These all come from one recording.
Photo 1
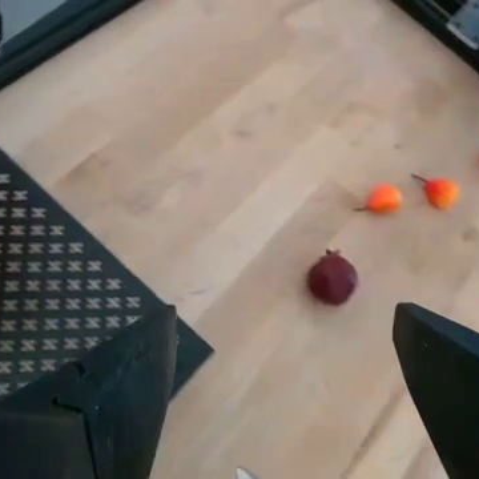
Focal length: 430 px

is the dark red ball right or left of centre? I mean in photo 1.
right
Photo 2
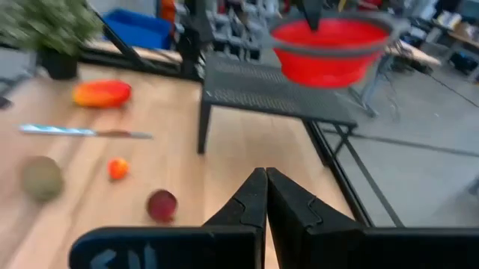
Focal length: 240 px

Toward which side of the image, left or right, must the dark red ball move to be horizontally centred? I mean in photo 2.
right
